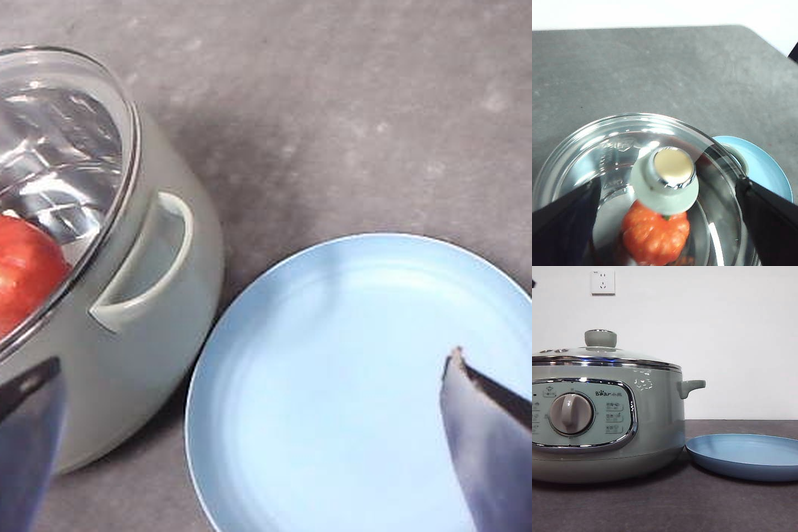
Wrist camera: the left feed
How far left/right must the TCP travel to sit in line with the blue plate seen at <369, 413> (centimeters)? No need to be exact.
Looks like 6 centimeters to the right.

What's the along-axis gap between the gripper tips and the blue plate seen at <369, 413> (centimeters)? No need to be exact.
Still 19 centimeters.

